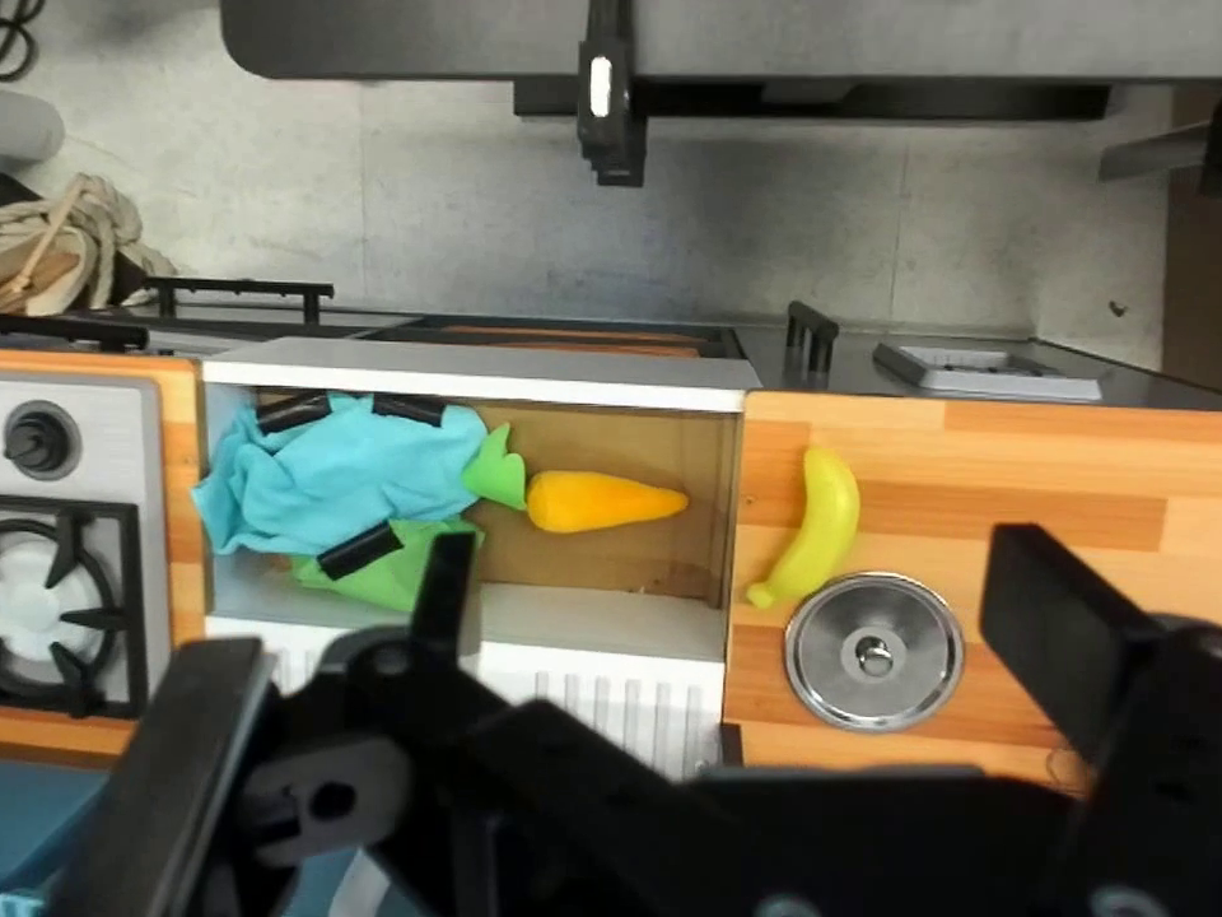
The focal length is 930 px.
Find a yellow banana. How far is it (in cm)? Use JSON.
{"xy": [817, 530], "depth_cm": 51.5}
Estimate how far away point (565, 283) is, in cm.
114.7
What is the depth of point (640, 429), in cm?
64.0
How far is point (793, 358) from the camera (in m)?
0.73
